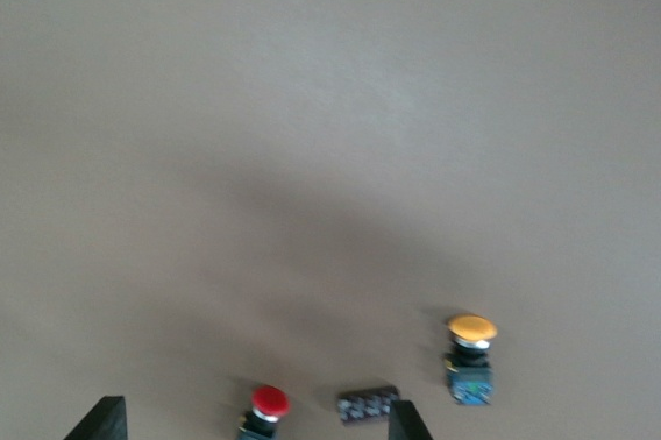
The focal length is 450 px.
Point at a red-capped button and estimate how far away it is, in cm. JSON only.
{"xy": [269, 399], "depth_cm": 45.8}
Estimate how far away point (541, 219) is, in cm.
40.6
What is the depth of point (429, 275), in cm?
42.9
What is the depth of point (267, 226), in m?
0.436
